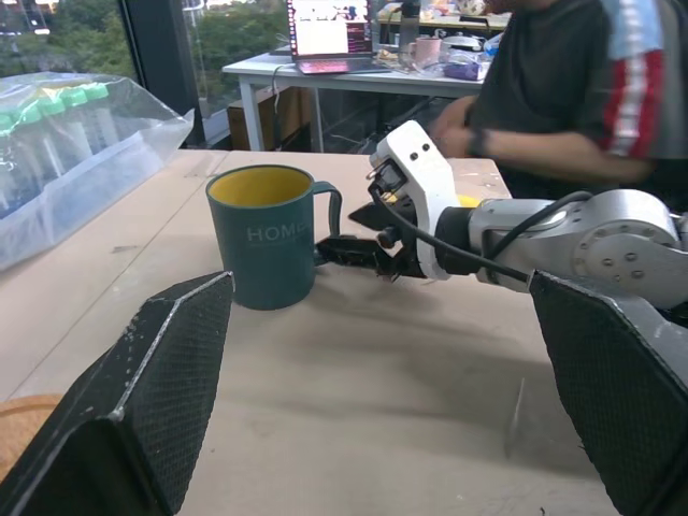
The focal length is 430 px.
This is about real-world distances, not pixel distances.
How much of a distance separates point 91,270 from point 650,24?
3.014 feet

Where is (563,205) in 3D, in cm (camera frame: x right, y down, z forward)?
(13.2, -3.4, 25.5)

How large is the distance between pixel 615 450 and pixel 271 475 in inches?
7.67

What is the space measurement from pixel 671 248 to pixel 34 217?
49.2 centimetres

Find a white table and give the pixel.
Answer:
[323,80]

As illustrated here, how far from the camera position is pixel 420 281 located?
1.198ft

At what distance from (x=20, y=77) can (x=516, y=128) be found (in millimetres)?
852

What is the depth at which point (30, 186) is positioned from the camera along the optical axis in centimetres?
39.2

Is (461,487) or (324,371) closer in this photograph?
(461,487)

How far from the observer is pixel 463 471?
227 millimetres

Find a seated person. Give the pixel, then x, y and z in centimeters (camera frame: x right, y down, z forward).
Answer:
(560, 96), at (42.6, -33.0, 83.5)

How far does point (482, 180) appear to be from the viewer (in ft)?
1.879

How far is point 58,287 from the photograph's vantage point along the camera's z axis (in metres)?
0.365

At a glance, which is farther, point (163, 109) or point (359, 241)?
point (163, 109)

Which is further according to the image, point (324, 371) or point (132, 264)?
point (132, 264)

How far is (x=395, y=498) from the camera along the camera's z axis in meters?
0.216

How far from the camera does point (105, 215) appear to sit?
47.4 cm

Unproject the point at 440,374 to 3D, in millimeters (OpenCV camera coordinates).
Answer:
(63, 75, 282)

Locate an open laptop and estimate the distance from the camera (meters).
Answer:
(329,28), 1.375 meters

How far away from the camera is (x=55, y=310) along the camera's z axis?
0.341 m
